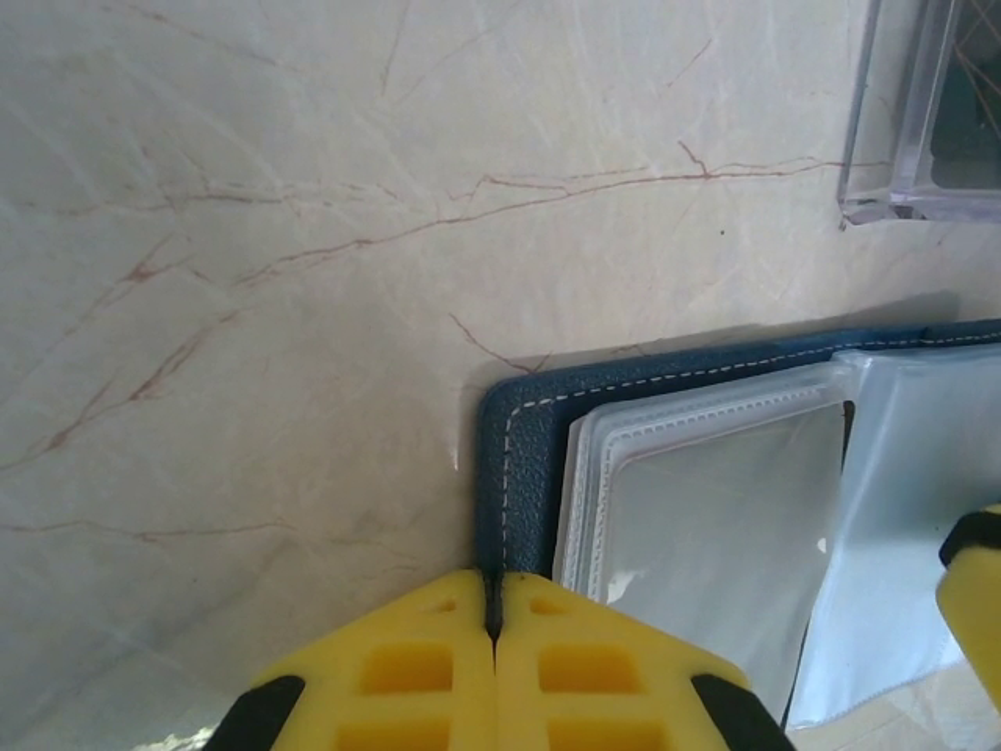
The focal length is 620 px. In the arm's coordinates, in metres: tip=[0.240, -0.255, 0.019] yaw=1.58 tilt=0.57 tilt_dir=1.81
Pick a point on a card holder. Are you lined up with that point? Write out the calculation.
Card holder: pixel (524, 454)
Spot straight below the gripper: (482, 595)
Error right in the image: about 0.005 m
Error up in the image: about 0.025 m
Image right, in the arm's axes = (cos(yaw), sin(yaw)) = (cos(1.58), sin(1.58)) = (-0.009, 1.000)
Image up, in the arm's axes = (-sin(yaw), cos(yaw)) = (-1.000, -0.009)
Move = error right * image right + error up * image up = 0.005 * (-0.009, 1.000) + 0.025 * (-1.000, -0.009) = (-0.025, 0.005) m
New position = tip + move = (0.240, -0.255) + (-0.025, 0.005) = (0.215, -0.250) m
Distance to move = sqrt((-0.025)^2 + 0.005^2) = 0.025 m
Lined up (within 0.02 m)? 0.025 >= 0.02, so no
